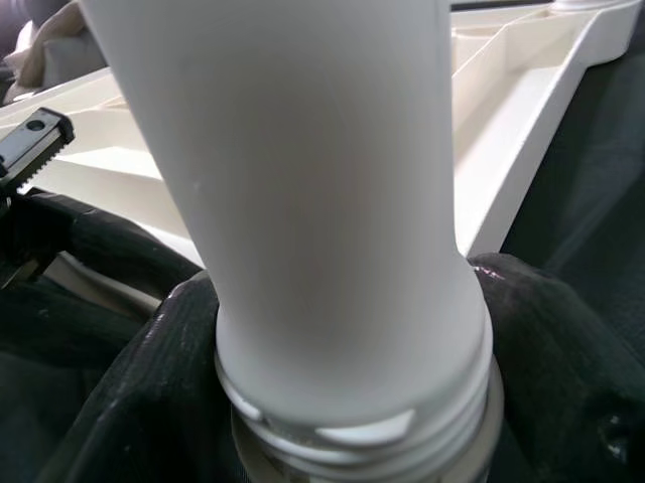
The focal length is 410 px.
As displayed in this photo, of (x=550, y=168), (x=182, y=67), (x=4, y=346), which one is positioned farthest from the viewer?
(x=550, y=168)

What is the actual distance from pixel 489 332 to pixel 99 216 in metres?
0.131

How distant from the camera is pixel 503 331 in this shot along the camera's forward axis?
0.213ft

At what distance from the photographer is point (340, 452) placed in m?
0.056

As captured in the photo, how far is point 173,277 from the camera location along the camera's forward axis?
0.134m

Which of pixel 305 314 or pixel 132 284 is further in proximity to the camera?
pixel 132 284

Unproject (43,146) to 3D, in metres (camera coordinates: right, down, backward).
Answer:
(-0.104, -0.034, -0.150)

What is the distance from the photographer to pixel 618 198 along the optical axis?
18.5 centimetres

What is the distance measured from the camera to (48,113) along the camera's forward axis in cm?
15.3

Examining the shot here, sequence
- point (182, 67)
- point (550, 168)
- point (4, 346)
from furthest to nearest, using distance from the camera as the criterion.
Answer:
point (550, 168) > point (4, 346) > point (182, 67)

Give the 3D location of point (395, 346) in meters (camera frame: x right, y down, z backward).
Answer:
(0.010, 0.015, -0.056)

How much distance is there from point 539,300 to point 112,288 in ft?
0.454

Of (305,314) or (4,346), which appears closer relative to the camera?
(305,314)

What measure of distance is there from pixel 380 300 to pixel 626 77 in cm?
34.0

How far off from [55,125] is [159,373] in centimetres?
13.8

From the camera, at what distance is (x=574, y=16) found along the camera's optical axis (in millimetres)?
282

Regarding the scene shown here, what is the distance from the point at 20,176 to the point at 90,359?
7.5 centimetres

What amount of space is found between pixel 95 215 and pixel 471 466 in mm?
135

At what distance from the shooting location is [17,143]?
0.473ft

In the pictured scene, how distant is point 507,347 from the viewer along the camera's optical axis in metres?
0.063

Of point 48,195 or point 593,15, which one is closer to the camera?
point 48,195

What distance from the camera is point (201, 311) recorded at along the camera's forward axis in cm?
6.6

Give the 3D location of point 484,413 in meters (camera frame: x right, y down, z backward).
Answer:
(0.025, 0.027, -0.063)
